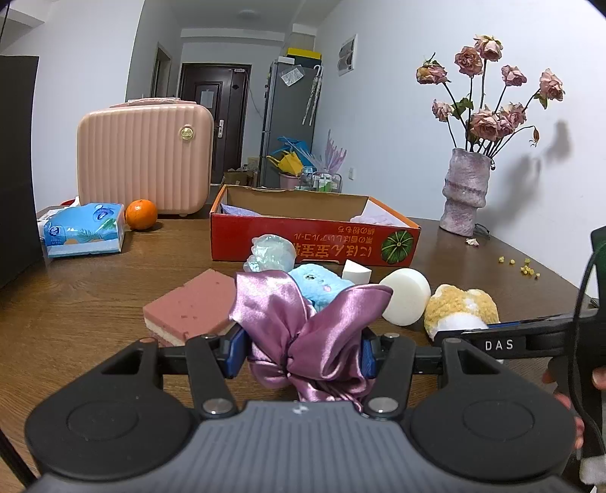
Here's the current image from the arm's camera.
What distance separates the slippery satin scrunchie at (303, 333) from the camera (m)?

0.123

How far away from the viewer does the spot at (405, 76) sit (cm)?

127.6

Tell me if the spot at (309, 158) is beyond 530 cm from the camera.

no

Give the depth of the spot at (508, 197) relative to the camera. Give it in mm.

740

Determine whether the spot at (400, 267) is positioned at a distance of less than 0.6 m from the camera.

yes

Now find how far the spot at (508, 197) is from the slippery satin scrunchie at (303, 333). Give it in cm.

94.4

